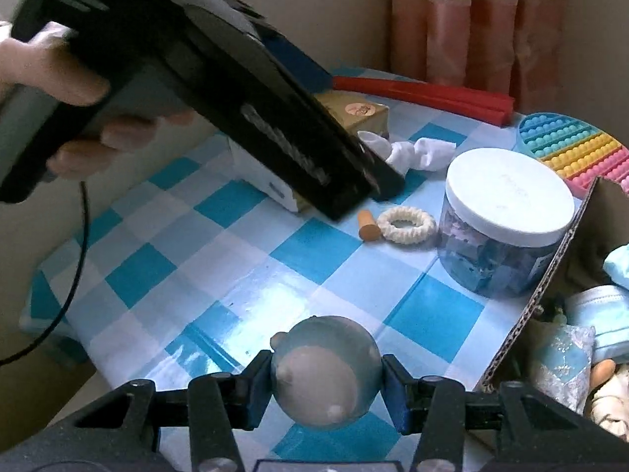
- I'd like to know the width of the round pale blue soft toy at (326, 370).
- 4 centimetres
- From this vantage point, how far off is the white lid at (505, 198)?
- 23 centimetres
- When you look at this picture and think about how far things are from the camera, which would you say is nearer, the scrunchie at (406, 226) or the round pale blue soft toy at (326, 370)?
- the round pale blue soft toy
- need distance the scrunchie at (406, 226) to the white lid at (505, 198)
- 10 centimetres
